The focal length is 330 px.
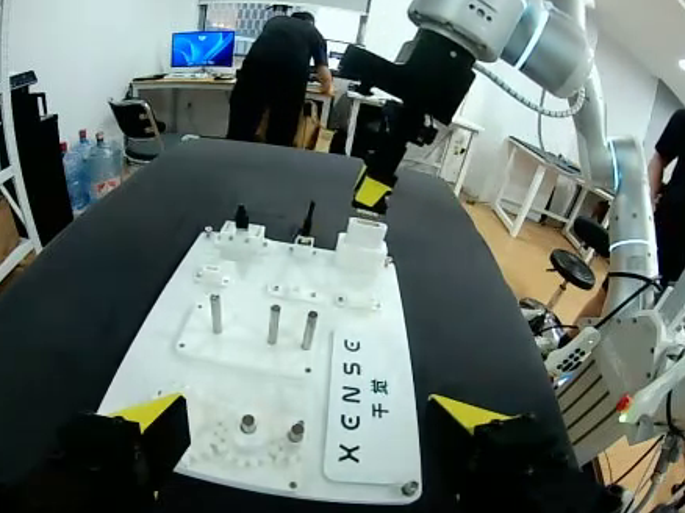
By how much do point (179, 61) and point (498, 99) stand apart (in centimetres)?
297.1

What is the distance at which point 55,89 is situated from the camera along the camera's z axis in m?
1.27

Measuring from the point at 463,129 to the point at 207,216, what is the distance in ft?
9.09

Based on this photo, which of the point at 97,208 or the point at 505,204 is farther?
the point at 505,204

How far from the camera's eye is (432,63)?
0.25m

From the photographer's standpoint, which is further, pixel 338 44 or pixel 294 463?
pixel 338 44

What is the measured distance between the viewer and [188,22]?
96.13 inches

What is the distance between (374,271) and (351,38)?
129.19 inches

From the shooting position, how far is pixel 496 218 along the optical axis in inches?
114.21

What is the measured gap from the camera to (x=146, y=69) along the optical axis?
217.3cm

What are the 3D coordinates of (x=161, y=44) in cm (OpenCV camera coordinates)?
(-157.4, -200.6, 223.3)

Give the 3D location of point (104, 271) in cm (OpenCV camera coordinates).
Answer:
(-27.9, 1.3, 31.4)

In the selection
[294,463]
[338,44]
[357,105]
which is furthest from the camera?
[338,44]

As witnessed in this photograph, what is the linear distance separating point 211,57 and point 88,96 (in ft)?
4.10

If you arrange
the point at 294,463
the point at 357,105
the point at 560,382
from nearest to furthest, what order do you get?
the point at 294,463 < the point at 560,382 < the point at 357,105

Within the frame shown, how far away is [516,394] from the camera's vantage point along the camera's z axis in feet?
0.93

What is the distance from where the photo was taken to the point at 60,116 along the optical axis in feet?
4.59

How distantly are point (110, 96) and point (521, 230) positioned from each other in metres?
3.73

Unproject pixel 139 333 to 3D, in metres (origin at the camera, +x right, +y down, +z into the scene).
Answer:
(-0.183, 0.069, 0.252)

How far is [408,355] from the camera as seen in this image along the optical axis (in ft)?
1.00

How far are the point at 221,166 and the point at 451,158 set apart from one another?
2.70 meters

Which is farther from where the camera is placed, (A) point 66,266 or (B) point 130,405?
(A) point 66,266

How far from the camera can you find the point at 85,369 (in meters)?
0.21
